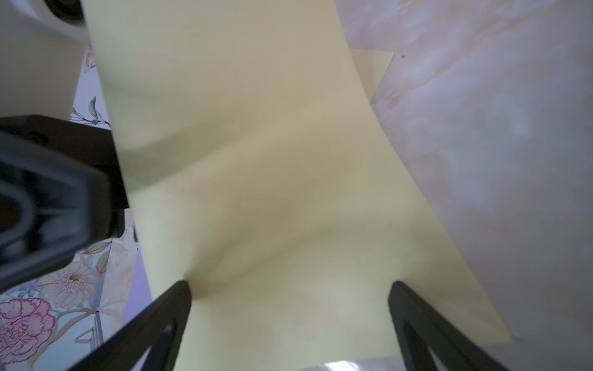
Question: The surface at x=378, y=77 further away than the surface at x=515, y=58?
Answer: Yes

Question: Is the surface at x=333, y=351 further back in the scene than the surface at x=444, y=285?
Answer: Yes

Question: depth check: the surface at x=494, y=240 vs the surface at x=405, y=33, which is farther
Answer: The surface at x=405, y=33

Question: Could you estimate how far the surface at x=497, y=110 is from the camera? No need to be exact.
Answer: About 3 in

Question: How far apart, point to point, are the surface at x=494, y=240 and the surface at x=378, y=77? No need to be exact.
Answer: About 3 in

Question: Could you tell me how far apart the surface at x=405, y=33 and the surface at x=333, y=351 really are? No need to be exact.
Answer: About 6 in

